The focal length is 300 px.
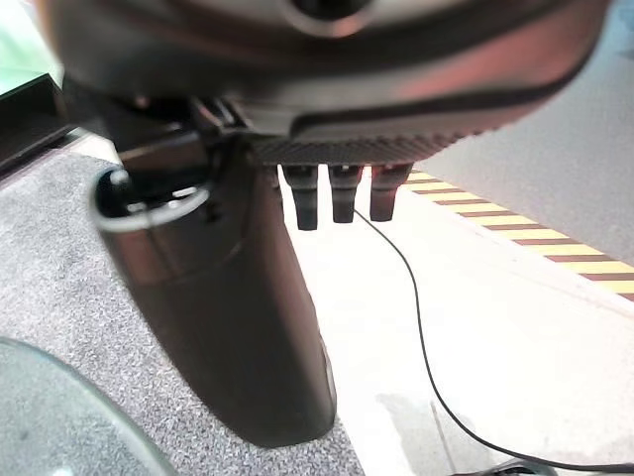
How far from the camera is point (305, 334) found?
0.078 m

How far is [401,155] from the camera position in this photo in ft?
0.224

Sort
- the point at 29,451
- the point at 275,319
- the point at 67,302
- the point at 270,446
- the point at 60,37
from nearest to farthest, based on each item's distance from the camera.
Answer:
the point at 60,37, the point at 275,319, the point at 270,446, the point at 29,451, the point at 67,302

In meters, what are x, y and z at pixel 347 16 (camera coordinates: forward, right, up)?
(0.040, 0.004, 0.031)

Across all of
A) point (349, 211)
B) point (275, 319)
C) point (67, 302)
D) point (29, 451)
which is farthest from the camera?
point (67, 302)

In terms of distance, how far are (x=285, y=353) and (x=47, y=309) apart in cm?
68.6

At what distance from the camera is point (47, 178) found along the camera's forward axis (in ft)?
2.722

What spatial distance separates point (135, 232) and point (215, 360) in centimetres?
3.3

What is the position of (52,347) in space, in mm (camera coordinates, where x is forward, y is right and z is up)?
(490, -429, -166)

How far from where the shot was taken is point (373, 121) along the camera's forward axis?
0.053m

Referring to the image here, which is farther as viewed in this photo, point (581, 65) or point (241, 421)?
point (241, 421)

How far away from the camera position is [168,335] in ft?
0.201

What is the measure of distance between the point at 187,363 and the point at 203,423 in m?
0.381

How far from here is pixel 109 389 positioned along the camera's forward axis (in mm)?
421

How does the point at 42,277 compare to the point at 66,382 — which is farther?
the point at 42,277

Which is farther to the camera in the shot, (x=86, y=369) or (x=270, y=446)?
(x=86, y=369)

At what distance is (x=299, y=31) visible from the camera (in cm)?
4.1

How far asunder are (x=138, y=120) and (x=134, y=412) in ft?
1.539

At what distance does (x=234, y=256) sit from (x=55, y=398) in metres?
0.548

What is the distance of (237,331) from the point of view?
64 millimetres

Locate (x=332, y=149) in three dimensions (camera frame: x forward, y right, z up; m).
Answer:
(0.062, 0.004, 0.020)

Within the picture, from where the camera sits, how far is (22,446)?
0.380 m

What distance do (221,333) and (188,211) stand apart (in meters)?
0.027
